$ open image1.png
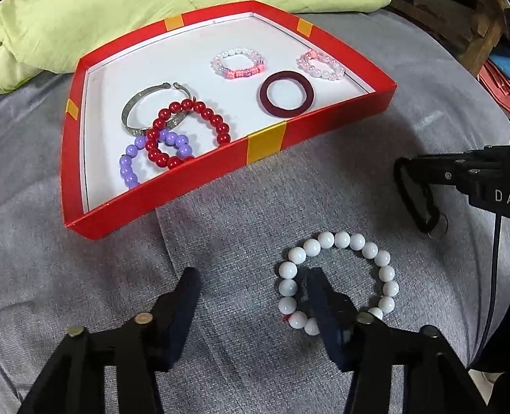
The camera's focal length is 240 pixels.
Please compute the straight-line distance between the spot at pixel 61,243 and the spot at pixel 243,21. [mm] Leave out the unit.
346

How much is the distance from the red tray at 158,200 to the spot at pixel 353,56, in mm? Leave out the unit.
213

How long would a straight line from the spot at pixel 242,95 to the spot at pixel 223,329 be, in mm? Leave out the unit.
170

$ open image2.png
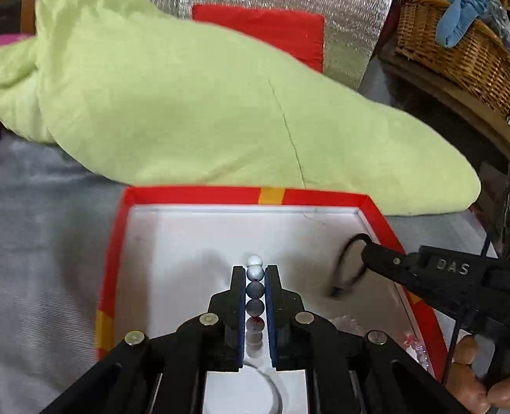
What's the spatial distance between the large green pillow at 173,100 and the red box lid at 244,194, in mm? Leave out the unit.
111

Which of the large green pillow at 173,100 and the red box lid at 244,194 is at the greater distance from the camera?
red box lid

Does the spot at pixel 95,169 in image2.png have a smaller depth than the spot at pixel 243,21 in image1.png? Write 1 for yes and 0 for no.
1

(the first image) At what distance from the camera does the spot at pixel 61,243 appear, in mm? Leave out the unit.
133

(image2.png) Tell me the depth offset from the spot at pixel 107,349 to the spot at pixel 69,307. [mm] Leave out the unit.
22

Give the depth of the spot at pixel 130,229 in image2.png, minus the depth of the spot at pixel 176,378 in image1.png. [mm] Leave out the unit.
92

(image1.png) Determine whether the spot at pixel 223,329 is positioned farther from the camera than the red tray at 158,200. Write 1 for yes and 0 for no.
0

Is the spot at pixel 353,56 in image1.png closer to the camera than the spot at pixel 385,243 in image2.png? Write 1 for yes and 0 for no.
1

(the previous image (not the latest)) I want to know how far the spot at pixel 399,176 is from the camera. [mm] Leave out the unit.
151

